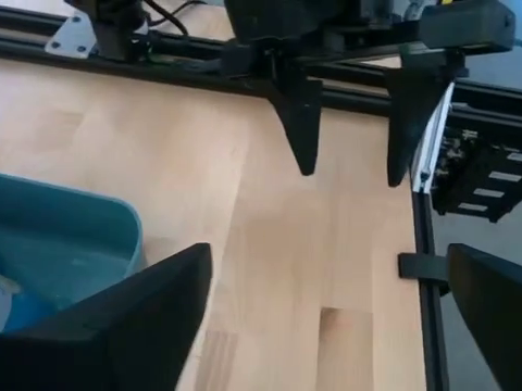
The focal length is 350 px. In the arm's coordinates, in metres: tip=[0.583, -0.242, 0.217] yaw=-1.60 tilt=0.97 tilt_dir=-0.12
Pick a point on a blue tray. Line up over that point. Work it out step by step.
Blue tray: pixel (50, 235)
Going straight down, the gripper lands at: (282, 372)
Gap right in the image ≈ -0.210 m
Gap up in the image ≈ 0.103 m
Image right, in the arm's axes = (cos(yaw), sin(yaw)) = (cos(-1.60), sin(-1.60)) = (-0.029, -1.000)
Image up, in the arm's axes = (-sin(yaw), cos(yaw)) = (1.000, -0.029)
Move = gap right × image right + gap up × image up = -0.210 × (-0.029, -1.000) + 0.103 × (1.000, -0.029) = (0.109, 0.207) m
Target = tip + move = (0.583, -0.242) + (0.109, 0.207) = (0.692, -0.035) m
Distance to move = √(0.109² + 0.207²) = 0.234 m
Lined up to begin with (within 0.02 m)? 0.234 ≥ 0.02, so no
